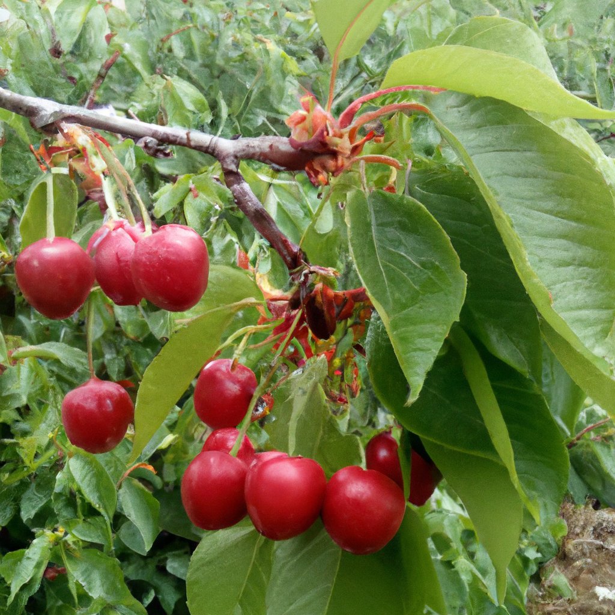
Judging by eye, the red cherry at [172, 267] is 25.4 centimetres from the camera.
Seen from the camera, the large green leaf at [483, 269] lies at a depth of 24.6 centimetres.
Looking through the camera, the cluster of red cherries at [286, 477] is about 24.6 centimetres away.
The depth of the ripe cherry at [362, 509] is 24.4 centimetres.
